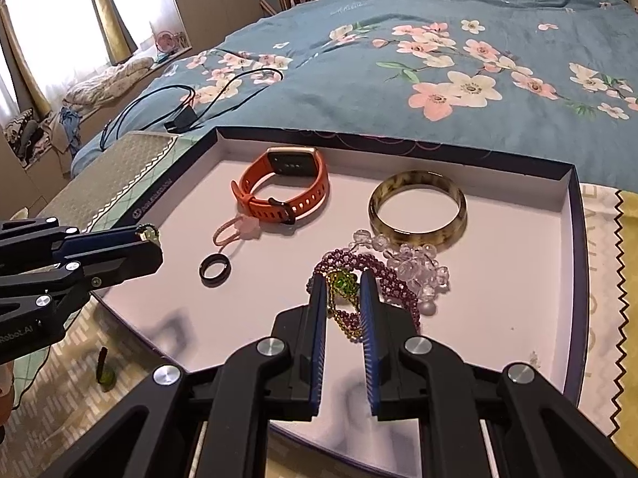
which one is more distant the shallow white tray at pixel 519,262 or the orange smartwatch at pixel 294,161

the orange smartwatch

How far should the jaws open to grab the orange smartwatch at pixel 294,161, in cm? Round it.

about 7 cm

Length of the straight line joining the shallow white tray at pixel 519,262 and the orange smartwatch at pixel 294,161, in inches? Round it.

about 7 in

